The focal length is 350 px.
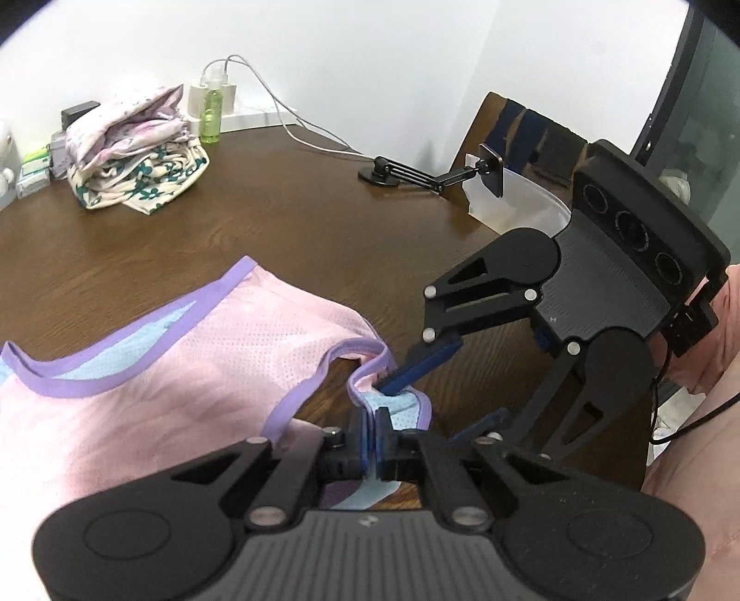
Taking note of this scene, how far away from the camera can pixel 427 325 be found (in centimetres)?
20.4

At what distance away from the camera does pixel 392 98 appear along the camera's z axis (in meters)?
0.762

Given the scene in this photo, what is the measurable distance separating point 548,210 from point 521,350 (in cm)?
48.2

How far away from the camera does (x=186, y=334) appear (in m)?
0.192

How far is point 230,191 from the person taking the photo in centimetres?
34.4

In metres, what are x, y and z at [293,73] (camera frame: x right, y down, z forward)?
(-0.152, -0.514, 0.528)

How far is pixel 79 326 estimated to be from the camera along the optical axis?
184mm

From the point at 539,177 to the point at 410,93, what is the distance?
1.398ft

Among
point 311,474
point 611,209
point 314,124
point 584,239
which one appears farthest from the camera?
point 314,124

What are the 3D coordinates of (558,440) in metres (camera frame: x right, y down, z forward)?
(0.091, 0.052, 0.143)

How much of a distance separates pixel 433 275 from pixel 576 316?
0.175 meters

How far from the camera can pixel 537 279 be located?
18.2 cm

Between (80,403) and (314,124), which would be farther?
(314,124)

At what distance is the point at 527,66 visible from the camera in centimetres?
81.8

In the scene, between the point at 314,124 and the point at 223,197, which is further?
the point at 314,124

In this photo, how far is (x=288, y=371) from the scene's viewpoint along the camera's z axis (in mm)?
203

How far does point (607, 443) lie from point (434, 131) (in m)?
1.084
